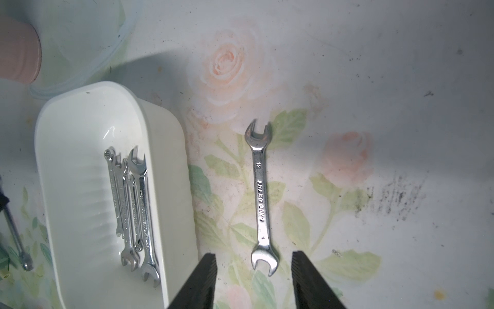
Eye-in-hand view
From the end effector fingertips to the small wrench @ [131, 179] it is 8.7 inches.
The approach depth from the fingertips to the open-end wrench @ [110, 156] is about 6.3 inches.
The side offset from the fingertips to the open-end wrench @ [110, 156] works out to 7.9 inches to the left.
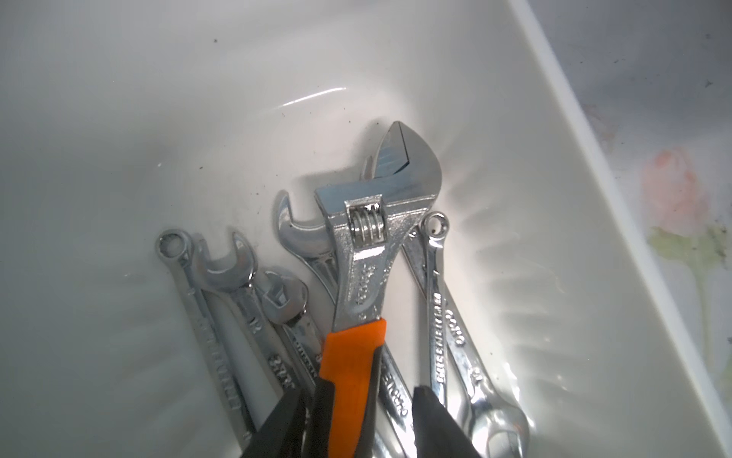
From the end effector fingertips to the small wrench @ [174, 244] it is 3.9 inches.
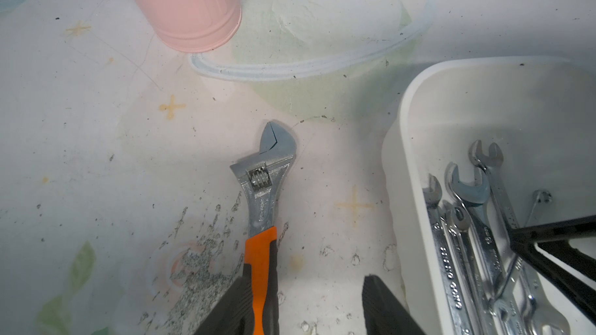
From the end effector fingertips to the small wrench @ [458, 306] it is 5.7 inches.
